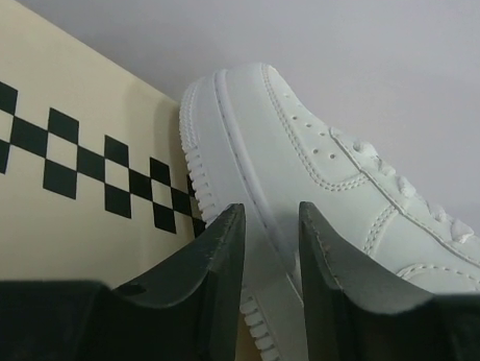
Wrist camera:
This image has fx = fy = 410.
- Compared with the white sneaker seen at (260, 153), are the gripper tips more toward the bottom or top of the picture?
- Bottom.
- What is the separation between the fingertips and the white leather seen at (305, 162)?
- Approximately 2.8 centimeters.
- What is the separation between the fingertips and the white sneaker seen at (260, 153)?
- Approximately 3.0 centimeters.
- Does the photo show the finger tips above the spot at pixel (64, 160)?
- No.
